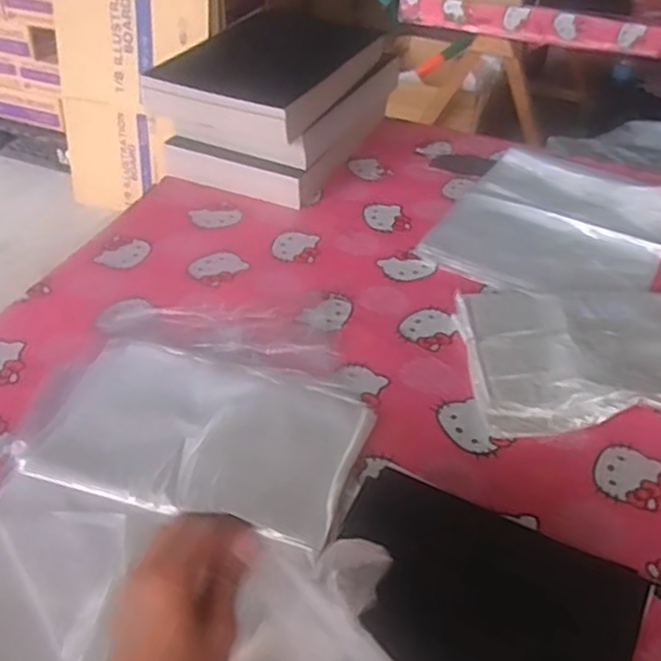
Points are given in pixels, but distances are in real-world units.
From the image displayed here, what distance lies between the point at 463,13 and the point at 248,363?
71.64 inches

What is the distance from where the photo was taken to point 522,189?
1.239 meters

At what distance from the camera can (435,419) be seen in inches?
33.03

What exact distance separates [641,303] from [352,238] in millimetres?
438

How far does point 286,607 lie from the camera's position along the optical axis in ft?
1.292

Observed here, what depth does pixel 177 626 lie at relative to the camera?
37.8 cm

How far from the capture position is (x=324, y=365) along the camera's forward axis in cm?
89.4

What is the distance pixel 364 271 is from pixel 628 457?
0.454 meters

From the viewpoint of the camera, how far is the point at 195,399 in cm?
82.8

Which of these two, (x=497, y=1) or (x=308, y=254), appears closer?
(x=308, y=254)

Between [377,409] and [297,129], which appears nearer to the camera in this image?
[377,409]

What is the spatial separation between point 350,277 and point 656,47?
1.527m

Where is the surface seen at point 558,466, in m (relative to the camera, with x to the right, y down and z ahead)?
(0.252, 0.151, 0.790)

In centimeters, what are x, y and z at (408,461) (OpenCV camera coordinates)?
(8.6, 14.4, 78.8)

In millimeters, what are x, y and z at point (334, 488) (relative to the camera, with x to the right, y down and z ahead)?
(4, 164, 743)

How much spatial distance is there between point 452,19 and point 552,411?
182.0cm

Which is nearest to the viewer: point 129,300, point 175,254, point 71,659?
point 71,659

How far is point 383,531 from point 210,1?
243.0 cm

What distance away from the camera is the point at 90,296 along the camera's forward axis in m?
0.991

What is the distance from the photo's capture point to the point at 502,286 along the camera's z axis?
1038 mm

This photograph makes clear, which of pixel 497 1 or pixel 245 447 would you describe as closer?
pixel 245 447

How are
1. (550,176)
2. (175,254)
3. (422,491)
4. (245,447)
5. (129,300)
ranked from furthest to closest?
(550,176) > (175,254) > (129,300) > (245,447) > (422,491)

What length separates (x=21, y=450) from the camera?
775 millimetres
